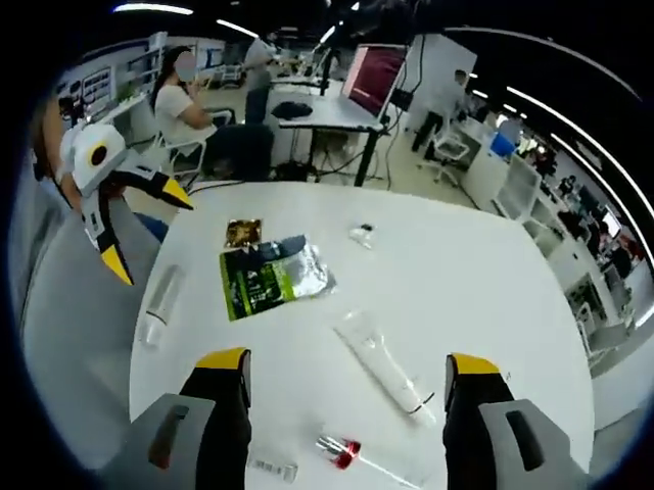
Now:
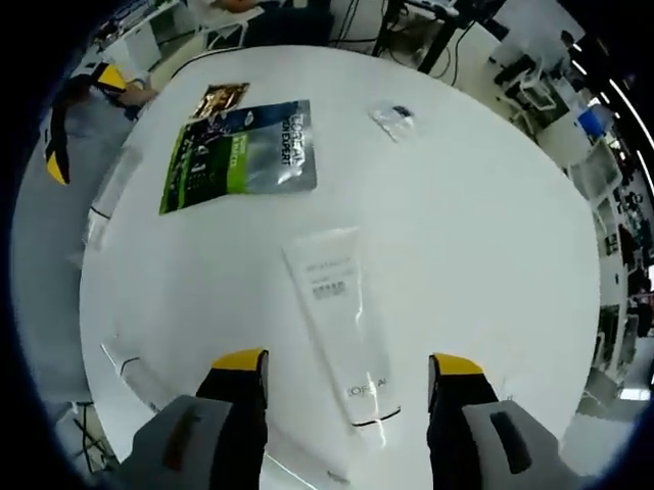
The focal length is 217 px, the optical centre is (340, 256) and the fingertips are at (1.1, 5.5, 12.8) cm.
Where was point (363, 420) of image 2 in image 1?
[413, 407]
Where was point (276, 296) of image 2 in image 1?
[337, 353]
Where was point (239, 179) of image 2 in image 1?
[289, 292]
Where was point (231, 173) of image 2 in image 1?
[281, 288]
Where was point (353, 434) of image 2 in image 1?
[411, 421]
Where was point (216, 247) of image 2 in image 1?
[288, 336]
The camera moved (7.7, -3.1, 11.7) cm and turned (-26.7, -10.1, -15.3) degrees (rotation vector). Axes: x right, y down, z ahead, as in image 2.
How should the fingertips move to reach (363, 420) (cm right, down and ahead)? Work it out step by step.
Match in image 1: (413, 407)
Lens distortion: too large to triangulate
Depth by eye ≈ 15.2 cm
Right of the camera ≈ 2.0 cm
Down from the camera ≈ 14.7 cm
From the fingertips = (right, down, depth) − fingertips = (2.0, 14.7, 15.2) − (1.1, 5.5, 12.8) = (0.9, 9.2, 2.4) cm
If I closed now, would that point be between the fingertips? no
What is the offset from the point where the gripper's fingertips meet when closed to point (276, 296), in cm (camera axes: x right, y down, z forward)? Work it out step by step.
Match in image 1: (337, 353)
Lens distortion: small
Without the rotation = (337, 353) rotated by (26.7, 10.1, 15.3) degrees = (364, 248)
Disparity in x = 364 − 276 = 88 px
Pixels from centre = 364 − 340 = 24 px
Depth = (focal length × move right − pixels from centre × move ahead) / disparity = (217 × 7.7 − 24 × 11.7) / 88 = (1670.9 − 280.8) / 88 = 1390.1 / 88 = 15.8 cm
Right of the camera ≈ -4.9 cm
Down from the camera ≈ 3.1 cm
From the fingertips = (right, down, depth) − fingertips = (-4.9, 3.1, 15.8) − (1.1, 5.5, 12.8) = (-6.0, -2.4, 3.0) cm
If I closed now, would that point be between the fingertips? no
